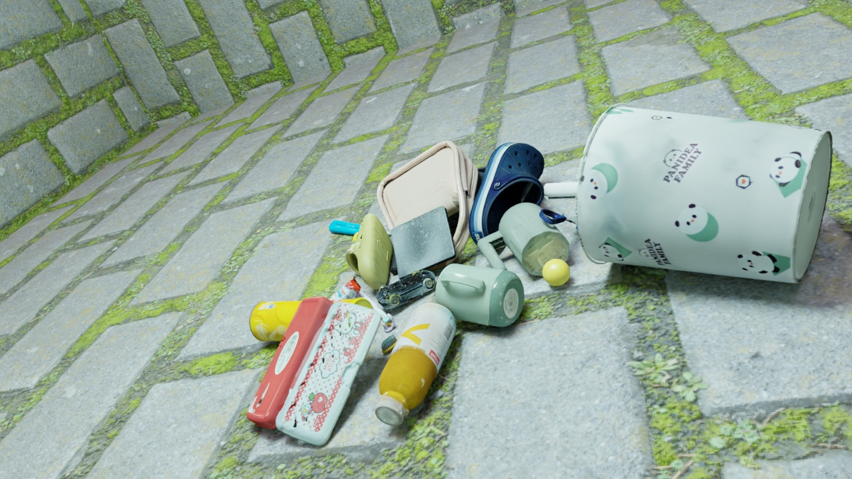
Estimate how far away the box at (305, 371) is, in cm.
86.2
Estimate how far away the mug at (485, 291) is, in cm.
87.1
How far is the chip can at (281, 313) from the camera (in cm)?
99.6
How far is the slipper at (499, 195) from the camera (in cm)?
108.3
